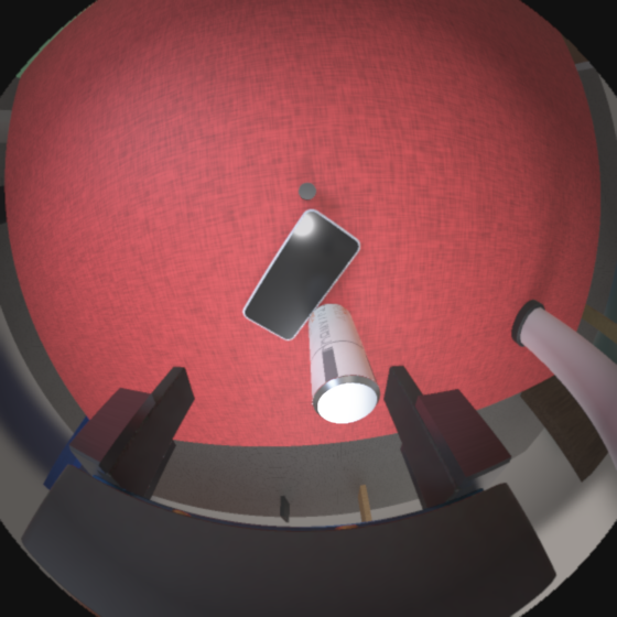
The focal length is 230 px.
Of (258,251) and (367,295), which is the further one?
(367,295)

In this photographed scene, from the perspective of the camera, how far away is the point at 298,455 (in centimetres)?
189.5

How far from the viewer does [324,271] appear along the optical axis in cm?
24.9

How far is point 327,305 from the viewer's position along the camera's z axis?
0.870 ft

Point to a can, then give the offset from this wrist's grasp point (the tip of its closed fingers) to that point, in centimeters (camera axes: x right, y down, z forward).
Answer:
[339,367], offset (3.4, 0.7, 6.6)

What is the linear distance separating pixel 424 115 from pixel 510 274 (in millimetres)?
260

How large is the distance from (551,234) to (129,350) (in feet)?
2.46

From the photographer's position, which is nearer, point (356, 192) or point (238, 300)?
point (356, 192)

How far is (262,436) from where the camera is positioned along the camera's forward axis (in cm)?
38.5

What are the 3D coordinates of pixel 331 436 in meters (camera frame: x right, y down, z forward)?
(0.042, 0.240, 0.387)

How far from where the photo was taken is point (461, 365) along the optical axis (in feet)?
1.07

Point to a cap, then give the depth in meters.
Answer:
(306, 191), 0.196 meters

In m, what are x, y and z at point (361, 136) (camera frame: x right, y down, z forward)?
(0.056, -0.182, 0.194)

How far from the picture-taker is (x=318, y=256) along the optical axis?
242 millimetres

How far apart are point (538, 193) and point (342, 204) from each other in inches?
13.13

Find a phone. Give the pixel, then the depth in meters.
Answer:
[301,274], 0.250 meters

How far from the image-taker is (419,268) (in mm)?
257

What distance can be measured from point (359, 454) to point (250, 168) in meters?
2.40

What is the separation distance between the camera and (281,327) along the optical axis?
0.28m
